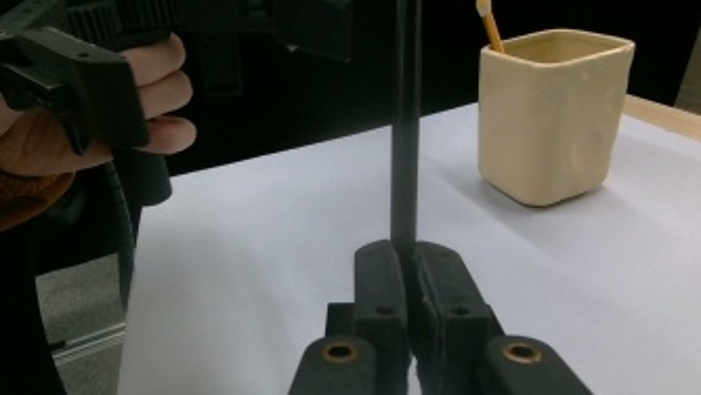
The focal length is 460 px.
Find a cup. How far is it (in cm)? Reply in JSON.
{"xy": [553, 116], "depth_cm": 30.4}
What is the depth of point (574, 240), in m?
0.315
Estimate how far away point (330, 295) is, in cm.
30.3
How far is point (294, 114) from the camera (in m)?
0.861
